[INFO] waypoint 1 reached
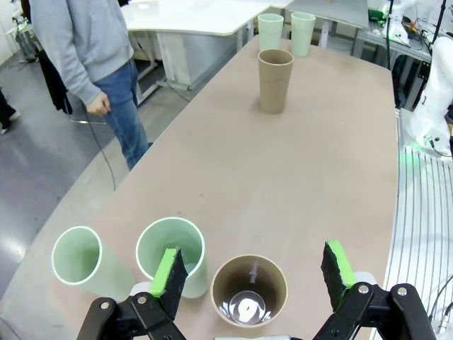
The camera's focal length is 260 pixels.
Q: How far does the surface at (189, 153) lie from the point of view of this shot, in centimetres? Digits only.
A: 60.7
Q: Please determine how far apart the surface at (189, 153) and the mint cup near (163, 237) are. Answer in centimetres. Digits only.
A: 29.8
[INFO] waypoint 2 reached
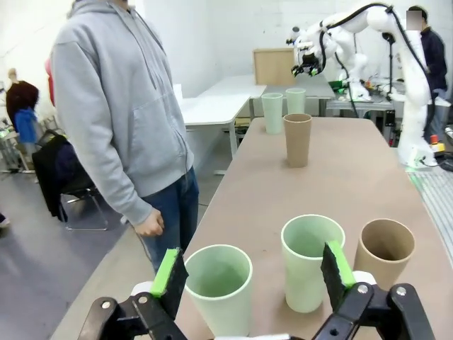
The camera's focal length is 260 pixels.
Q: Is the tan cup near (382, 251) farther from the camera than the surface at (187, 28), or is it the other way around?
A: surface at (187, 28)
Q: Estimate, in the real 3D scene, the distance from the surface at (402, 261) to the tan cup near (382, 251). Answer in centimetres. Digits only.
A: 9.6
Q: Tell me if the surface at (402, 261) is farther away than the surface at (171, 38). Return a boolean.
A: False
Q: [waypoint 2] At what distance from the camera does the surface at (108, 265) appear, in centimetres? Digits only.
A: 166.0
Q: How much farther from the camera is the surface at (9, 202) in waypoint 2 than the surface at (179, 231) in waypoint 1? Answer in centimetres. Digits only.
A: 231.3
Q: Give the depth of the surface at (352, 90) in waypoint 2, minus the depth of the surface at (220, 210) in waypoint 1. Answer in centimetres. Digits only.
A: 142.8
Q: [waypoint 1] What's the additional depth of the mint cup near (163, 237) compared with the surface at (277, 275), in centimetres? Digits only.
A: 5.7
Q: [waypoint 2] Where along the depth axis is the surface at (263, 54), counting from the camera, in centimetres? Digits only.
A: 231.8
